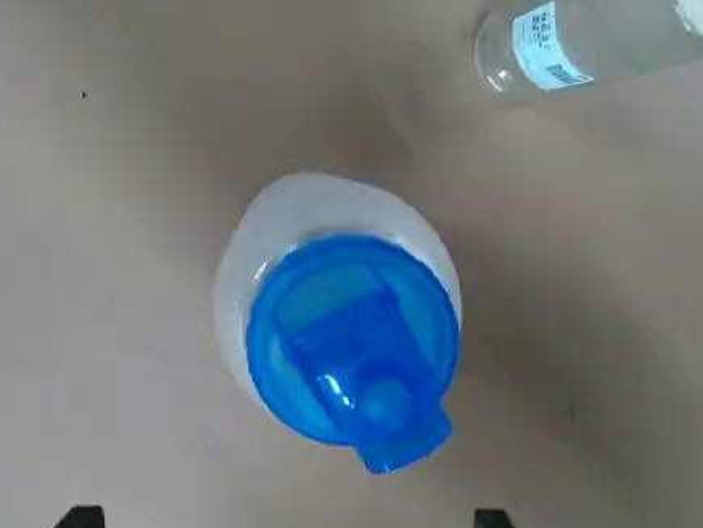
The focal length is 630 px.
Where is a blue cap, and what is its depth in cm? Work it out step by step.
Pixel: (353, 327)
Edge pixels: (259, 291), (443, 390)
Size in the image = √((443 - 259)² + (390 - 291)²) = 209 px
Physical size ≈ 5.9 cm
Depth = focal length × physical size / size in the image = 630 × 5.9 / 209 = 17.8 cm
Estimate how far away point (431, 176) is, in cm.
41.0
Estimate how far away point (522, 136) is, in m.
0.408
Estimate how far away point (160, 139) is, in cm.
39.0
